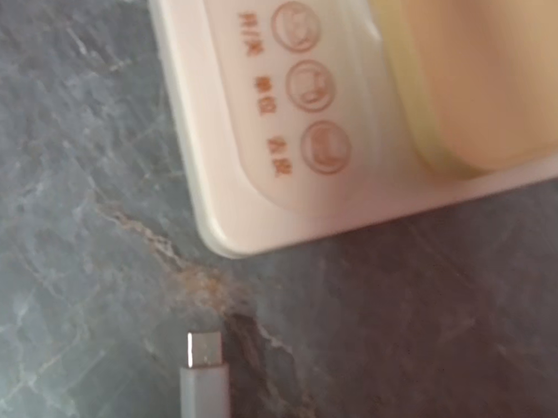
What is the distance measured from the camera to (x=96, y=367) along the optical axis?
0.086 metres

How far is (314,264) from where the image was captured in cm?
11.1

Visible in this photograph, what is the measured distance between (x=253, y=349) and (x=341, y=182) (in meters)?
0.047

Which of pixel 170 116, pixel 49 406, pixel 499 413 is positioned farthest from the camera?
pixel 499 413

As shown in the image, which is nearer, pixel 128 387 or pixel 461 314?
pixel 128 387

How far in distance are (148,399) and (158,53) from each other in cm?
8.9

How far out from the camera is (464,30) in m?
0.096

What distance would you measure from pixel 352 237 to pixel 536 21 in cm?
6.0

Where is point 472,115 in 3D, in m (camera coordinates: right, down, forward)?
(0.039, -0.018, 0.093)

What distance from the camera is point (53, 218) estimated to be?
0.287ft

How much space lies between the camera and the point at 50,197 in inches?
3.47

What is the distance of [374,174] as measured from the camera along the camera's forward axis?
9.8 centimetres

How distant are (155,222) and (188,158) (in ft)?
0.068

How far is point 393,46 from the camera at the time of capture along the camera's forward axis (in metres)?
0.094

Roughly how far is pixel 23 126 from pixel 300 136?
0.234ft

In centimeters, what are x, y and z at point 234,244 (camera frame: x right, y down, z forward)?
(-1.1, 0.8, 8.5)

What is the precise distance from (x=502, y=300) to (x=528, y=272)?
1.3cm

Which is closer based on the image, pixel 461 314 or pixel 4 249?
pixel 4 249

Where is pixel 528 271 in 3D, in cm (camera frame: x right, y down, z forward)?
(7.5, 1.9, 13.6)

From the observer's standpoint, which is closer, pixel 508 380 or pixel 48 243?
pixel 48 243

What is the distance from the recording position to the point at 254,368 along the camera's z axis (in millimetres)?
100

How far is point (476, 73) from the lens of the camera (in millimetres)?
95

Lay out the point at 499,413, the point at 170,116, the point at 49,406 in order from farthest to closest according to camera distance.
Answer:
the point at 499,413 → the point at 170,116 → the point at 49,406
